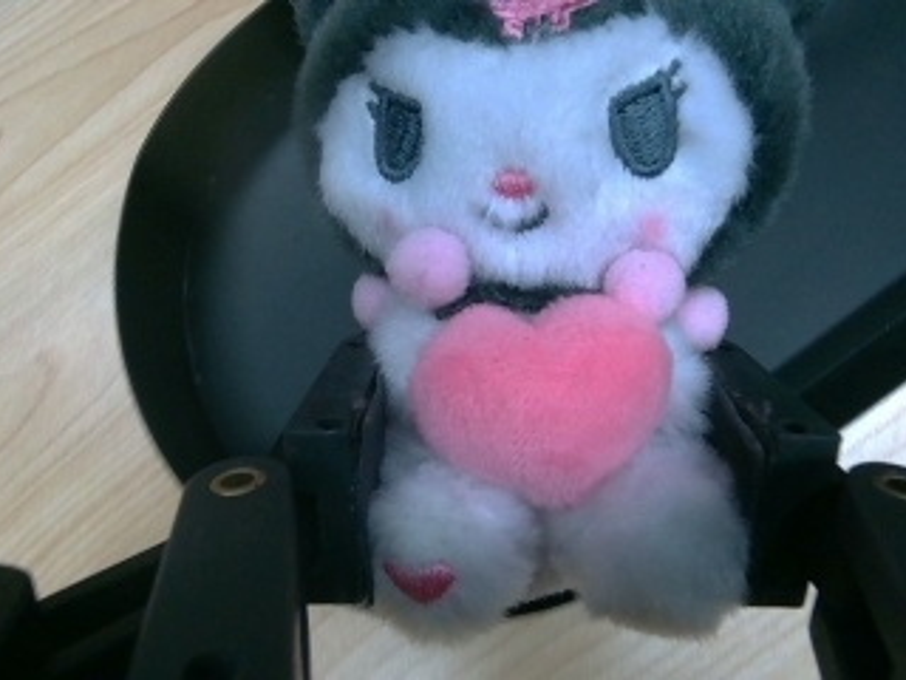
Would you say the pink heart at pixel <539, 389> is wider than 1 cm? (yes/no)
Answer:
Yes.
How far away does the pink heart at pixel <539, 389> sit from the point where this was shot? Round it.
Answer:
0.06 m.
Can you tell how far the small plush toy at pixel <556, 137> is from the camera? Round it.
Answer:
0.06 m.
